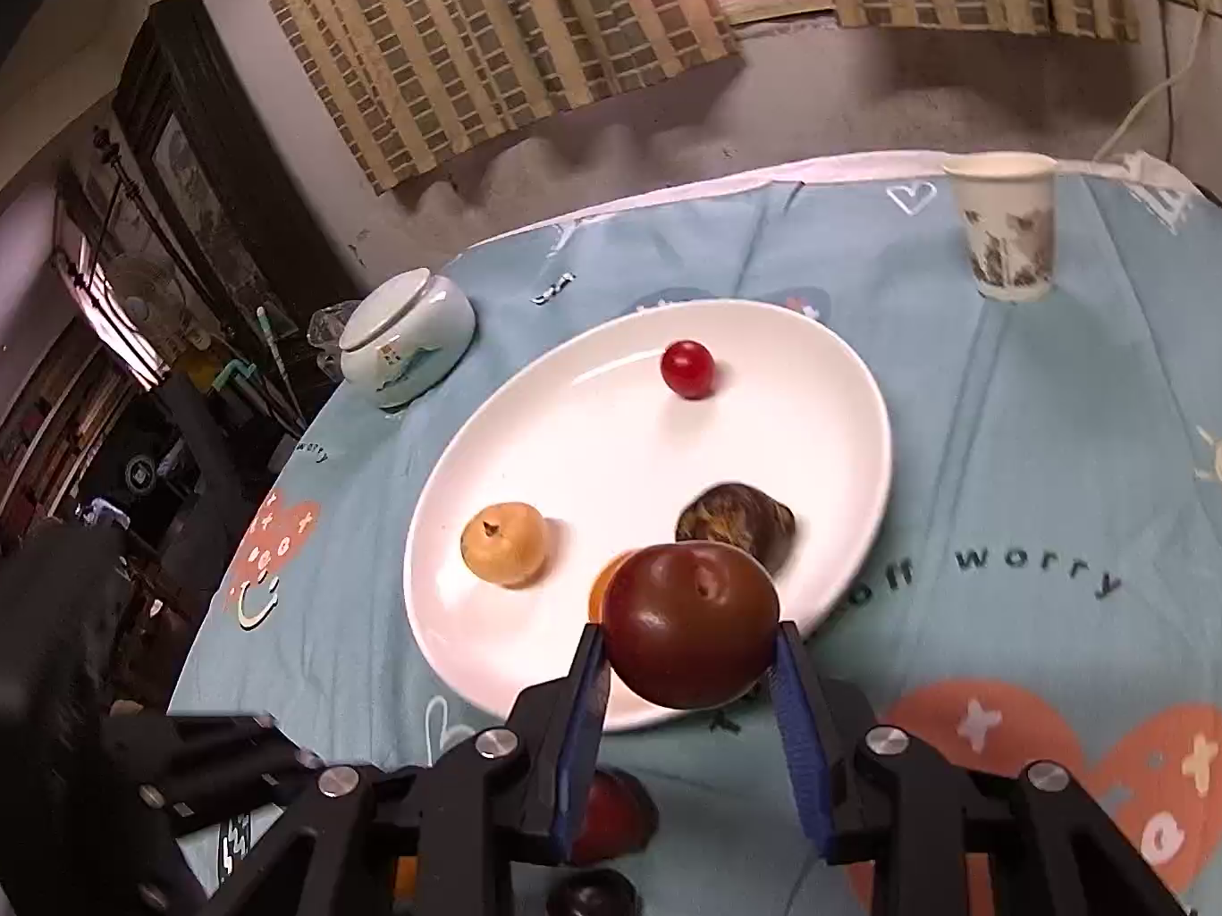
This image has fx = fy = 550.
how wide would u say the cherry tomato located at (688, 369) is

0.030 m.

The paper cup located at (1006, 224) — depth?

0.241 m.

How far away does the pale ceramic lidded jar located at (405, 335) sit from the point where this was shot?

0.401 m.

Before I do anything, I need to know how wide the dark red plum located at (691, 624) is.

0.038 m.

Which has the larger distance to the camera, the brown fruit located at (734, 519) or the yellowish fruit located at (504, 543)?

The yellowish fruit.

